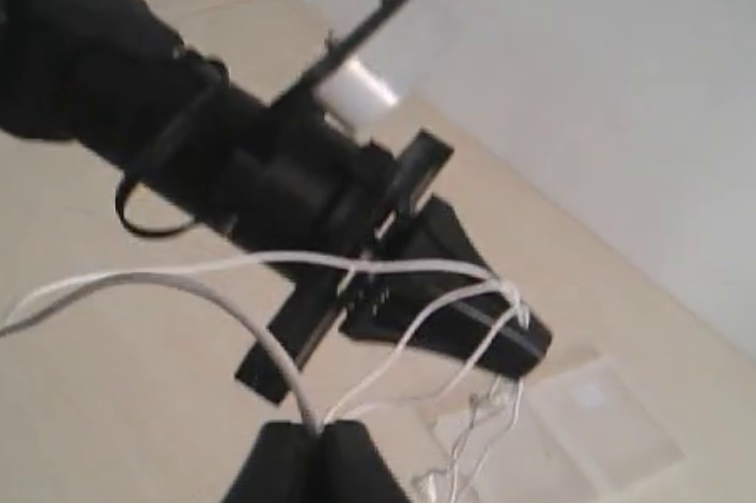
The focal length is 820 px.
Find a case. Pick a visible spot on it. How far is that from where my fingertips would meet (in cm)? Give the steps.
Where the fingertips would meet: pixel (304, 472), depth ≈ 12.0 cm
Case: pixel (596, 436), depth ≈ 69.4 cm
Ahead = object depth - fingertip depth = 69.4 - 12.0 = 57.4 cm
Right of the fingertips ≈ 24.2 cm
Down from the fingertips ≈ 12.2 cm
Distance = sqrt(ahead^2 + right^2 + down^2) = sqrt(57.4^2 + 24.2^2 + 12.2^2) = 63.5 cm
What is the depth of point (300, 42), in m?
1.06
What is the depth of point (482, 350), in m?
0.35
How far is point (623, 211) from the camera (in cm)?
81.7
